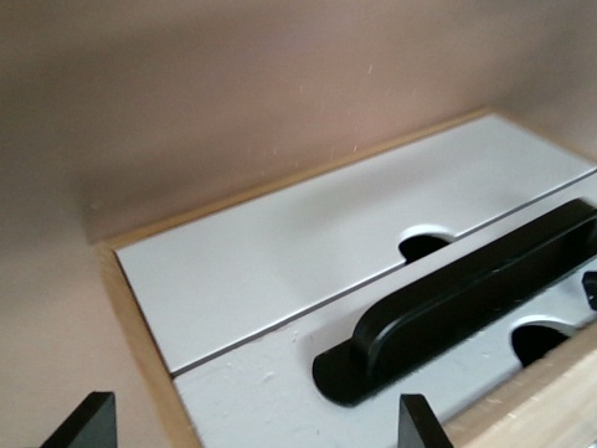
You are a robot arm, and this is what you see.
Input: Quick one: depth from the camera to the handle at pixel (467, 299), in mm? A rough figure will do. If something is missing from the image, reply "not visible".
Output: 243
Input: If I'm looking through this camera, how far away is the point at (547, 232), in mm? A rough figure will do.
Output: 263
